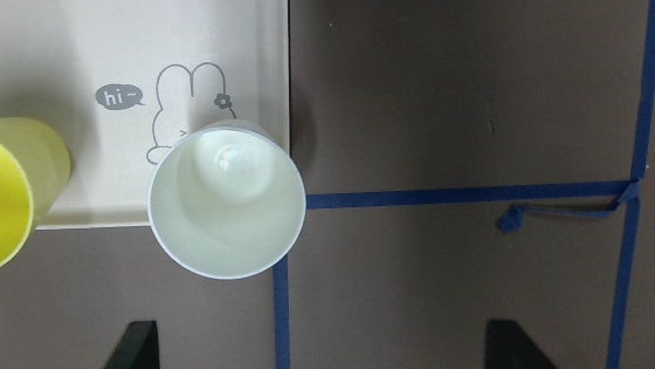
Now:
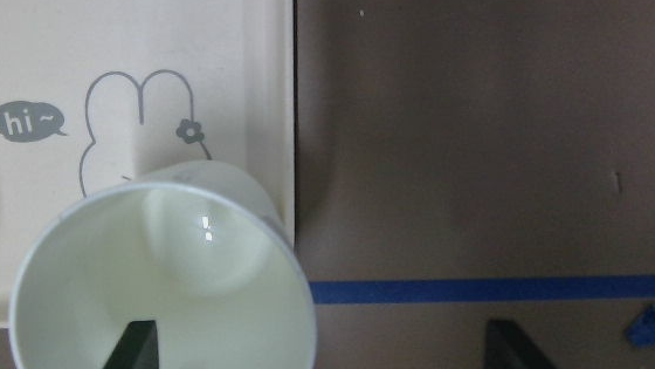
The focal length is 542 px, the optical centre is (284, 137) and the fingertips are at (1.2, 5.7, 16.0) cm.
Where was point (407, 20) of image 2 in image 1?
[359, 29]
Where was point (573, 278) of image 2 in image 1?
[465, 188]
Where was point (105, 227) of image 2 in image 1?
[179, 160]
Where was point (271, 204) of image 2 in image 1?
[276, 144]
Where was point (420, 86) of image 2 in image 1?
[368, 70]
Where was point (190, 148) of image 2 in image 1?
[223, 111]
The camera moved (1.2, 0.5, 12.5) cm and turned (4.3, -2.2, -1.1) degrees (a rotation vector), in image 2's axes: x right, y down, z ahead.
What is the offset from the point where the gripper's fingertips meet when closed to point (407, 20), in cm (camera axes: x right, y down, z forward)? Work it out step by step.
Same point in image 1: (359, 29)
Lens distortion: small
With the camera's turn undone = (359, 29) rotated by (-4.3, 2.2, 1.1) degrees = (381, 72)
Parallax in y = 72 - 20 = 52 px
Pixels from centre = 72 - 137 = -65 px
Depth = (focal length * move down - pixels from centre * move ahead) / parallax = (542 * 0.5 - (-65) * 12.5) / 52 = (271 - (-812.5)) / 52 = 1083.5 / 52 = 20.8 cm
Right of the camera = (x - centre x) * depth / focal length = (407 - 284) * 20.8 / 542 = 4.7 cm
Down from the camera = (y - centre y) * depth / focal length = (20 - 137) * 20.8 / 542 = -4.5 cm
Offset = (right, down, depth) - fingertips = (4.7, -4.5, 20.8) - (1.2, 5.7, 16.0) = (3.5, -10.2, 4.8) cm
Is that point where the fingertips would close? no
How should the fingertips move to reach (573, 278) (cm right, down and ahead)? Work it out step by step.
Same point in image 1: (465, 188)
Lens distortion: small
With the camera's turn undone = (465, 188) rotated by (-4.3, 2.2, 1.1) degrees = (489, 234)
Parallax in x = 489 - 573 = -84 px
Pixels from centre = 489 - 284 = 205 px
Depth = (focal length * move right - pixels from centre * move ahead) / parallax = (542 * 1.2 - 205 * 12.5) / (-84) = (650.4 - 2562.5) / (-84) = -1912.1 / (-84) = 22.8 cm
Right of the camera = (x - centre x) * depth / focal length = (573 - 284) * 22.8 / 542 = 12.2 cm
Down from the camera = (y - centre y) * depth / focal length = (278 - 137) * 22.8 / 542 = 5.9 cm
Offset = (right, down, depth) - fingertips = (12.2, 5.9, 22.8) - (1.2, 5.7, 16.0) = (11.0, 0.2, 6.8) cm
Is that point where the fingertips would close? no
